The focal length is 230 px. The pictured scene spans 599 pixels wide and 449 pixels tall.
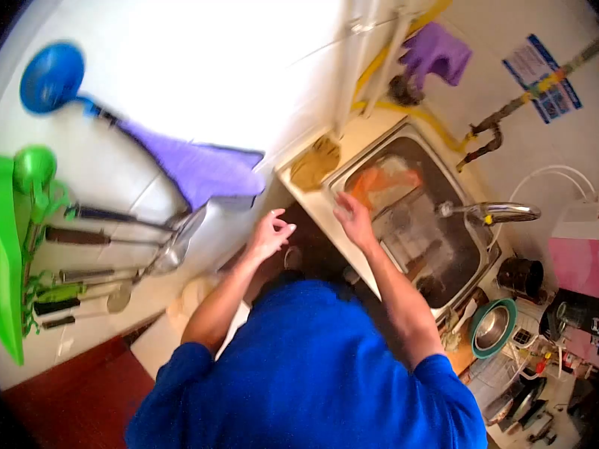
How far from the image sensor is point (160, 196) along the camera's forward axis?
36.6 centimetres

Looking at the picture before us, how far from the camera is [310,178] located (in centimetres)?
71.0

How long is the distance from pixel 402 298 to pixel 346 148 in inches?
19.59

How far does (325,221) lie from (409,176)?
0.442 m

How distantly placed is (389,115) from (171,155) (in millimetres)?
722

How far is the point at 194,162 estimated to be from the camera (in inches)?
10.23

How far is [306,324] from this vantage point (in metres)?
0.353

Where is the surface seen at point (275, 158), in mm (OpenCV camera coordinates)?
(-69, -184, 623)

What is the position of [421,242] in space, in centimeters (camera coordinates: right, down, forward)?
(51.7, 7.9, 87.5)

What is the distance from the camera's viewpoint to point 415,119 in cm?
66.9

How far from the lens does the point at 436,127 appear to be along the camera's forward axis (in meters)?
0.656

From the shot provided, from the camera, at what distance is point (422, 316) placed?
1.214ft

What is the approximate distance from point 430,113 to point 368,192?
39.6cm

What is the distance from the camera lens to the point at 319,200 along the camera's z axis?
719 mm

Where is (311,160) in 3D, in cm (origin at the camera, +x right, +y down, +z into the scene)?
(3.8, -19.9, 70.0)

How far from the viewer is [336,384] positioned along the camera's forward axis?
8.70 inches
